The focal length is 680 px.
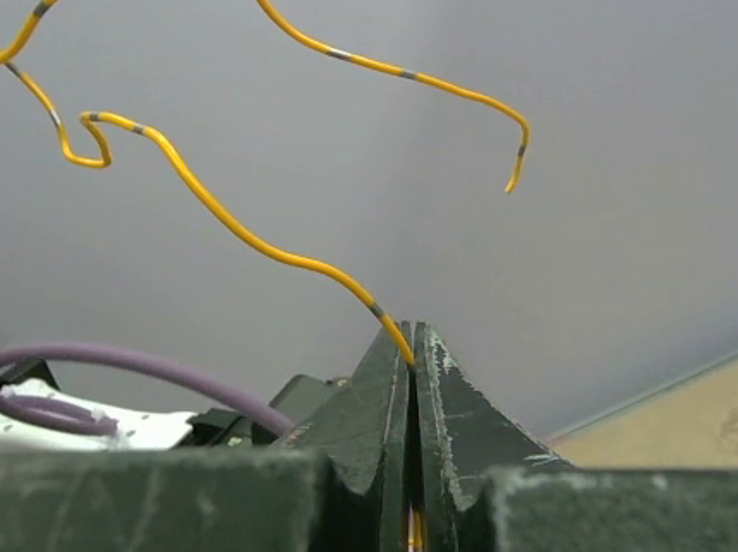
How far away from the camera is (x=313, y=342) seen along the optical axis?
765 millimetres

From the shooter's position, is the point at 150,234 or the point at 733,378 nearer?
the point at 150,234

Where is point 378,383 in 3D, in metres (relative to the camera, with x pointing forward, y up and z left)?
(0.105, -0.017, -0.002)

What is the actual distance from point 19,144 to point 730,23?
0.763 metres

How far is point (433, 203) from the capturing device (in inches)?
29.12

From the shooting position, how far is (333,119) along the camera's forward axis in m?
0.684

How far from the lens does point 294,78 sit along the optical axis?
0.661 m

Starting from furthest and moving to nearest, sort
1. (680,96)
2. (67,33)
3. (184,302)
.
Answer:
(680,96) > (184,302) > (67,33)

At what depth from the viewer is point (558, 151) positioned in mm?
751

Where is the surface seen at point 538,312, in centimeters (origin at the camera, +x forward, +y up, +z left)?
(82.1, -4.5, -20.9)

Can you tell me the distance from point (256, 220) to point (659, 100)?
480 mm

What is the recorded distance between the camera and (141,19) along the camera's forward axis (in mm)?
615

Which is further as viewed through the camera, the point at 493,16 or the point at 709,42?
the point at 709,42

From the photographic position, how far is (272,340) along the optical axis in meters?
0.753

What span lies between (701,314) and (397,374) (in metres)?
0.893

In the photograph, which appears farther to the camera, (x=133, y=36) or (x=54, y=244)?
(x=54, y=244)

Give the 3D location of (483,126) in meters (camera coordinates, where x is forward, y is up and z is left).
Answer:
(0.721, 0.163, -0.124)

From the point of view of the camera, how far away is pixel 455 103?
2.315 feet

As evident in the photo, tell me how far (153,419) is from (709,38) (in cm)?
71.2

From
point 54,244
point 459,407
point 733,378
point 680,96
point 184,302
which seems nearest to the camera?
point 459,407

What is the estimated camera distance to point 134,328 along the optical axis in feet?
2.342

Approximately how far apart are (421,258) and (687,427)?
1.225 ft

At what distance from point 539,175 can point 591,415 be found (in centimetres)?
34.3
